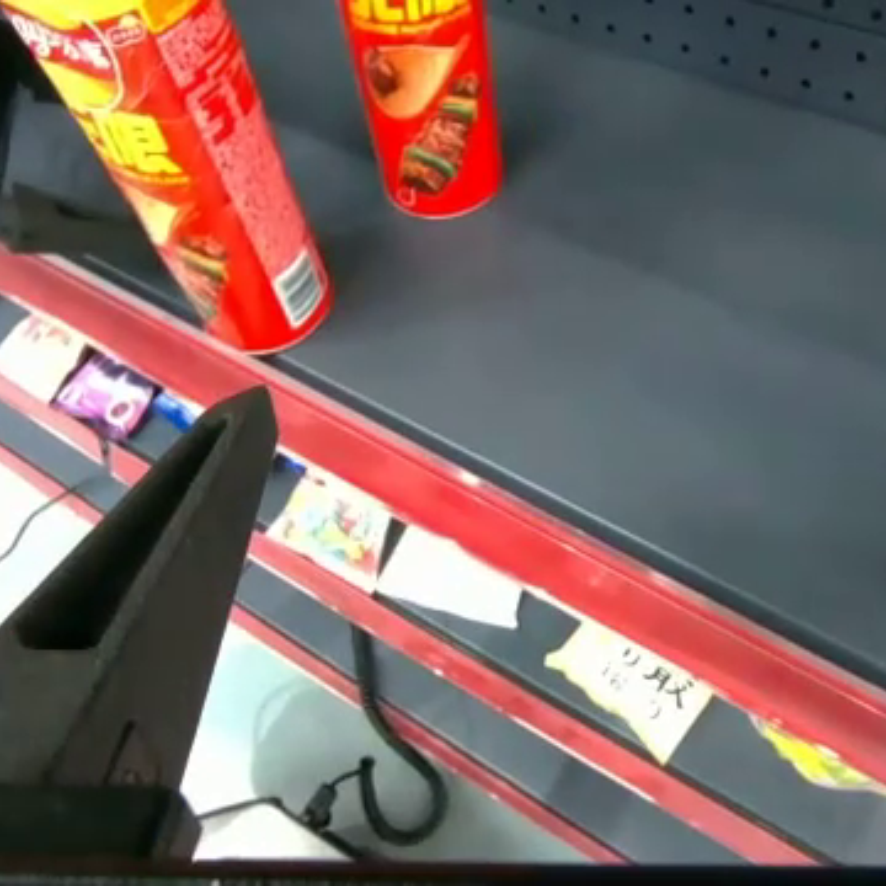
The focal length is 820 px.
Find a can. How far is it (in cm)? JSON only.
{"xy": [141, 60], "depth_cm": 25.4}
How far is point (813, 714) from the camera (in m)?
0.317
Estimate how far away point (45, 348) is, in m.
0.928
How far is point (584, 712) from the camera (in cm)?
70.3
